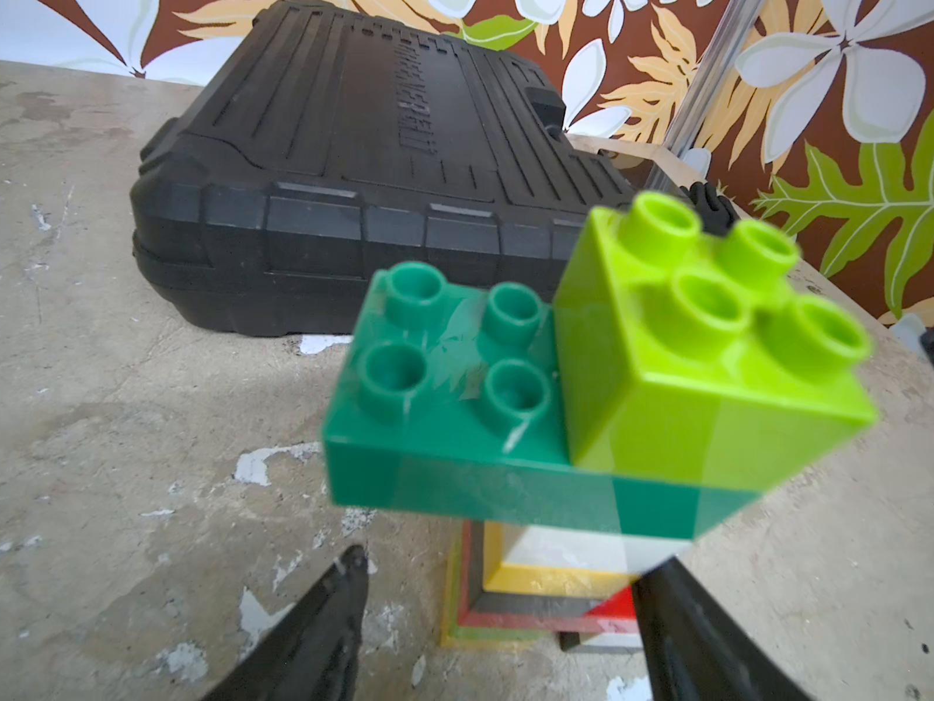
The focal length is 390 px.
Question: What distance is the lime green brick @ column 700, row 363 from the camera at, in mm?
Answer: 43

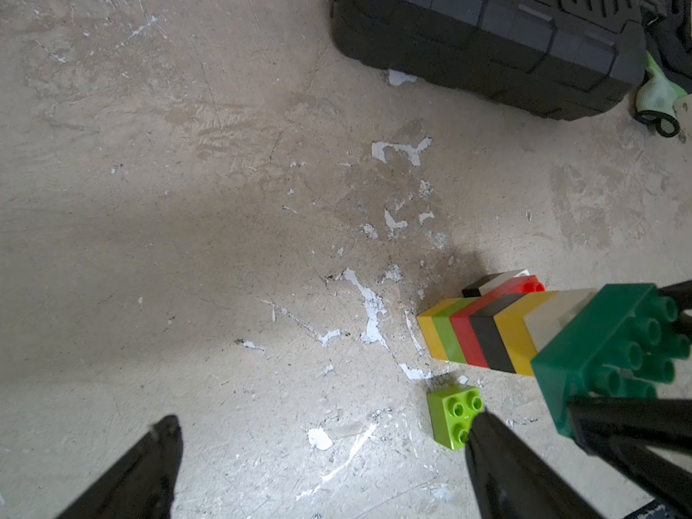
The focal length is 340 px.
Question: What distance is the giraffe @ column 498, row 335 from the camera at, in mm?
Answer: 186

